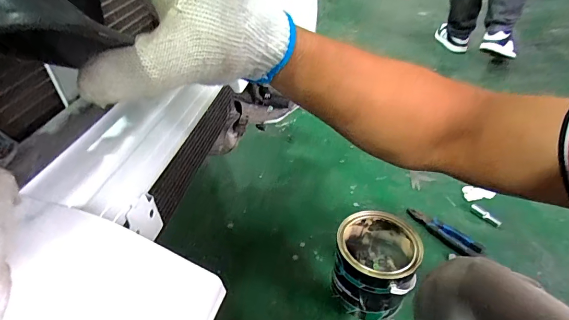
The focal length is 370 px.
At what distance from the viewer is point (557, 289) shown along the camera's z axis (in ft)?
2.611

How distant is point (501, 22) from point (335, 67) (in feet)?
5.090

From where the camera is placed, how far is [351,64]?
0.279 meters

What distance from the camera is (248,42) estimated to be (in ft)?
0.695

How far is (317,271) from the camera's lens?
82.4cm

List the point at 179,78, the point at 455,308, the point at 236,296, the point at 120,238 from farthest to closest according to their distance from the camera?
1. the point at 236,296
2. the point at 455,308
3. the point at 120,238
4. the point at 179,78

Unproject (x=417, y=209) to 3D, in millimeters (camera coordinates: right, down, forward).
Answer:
(347, 128, 943)

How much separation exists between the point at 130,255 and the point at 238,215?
74.4 centimetres

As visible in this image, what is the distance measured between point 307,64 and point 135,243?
6.23 inches

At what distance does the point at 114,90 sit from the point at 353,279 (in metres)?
0.581

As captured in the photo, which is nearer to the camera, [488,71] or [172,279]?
[172,279]

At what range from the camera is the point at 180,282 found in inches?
8.42

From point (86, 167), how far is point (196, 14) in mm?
127

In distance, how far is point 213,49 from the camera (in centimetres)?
18.9

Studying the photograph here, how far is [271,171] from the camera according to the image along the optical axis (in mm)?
1158

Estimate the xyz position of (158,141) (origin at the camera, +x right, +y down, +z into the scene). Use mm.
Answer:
(-113, -16, 328)

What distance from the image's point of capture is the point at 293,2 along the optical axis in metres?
0.774

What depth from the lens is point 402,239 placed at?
0.758 meters

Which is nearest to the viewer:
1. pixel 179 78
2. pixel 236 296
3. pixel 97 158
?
pixel 179 78

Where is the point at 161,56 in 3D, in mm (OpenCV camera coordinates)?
(-58, -49, 175)

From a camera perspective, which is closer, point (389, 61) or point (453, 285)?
point (389, 61)

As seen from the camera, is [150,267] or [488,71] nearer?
[150,267]

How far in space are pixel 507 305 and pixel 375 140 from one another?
0.213 metres
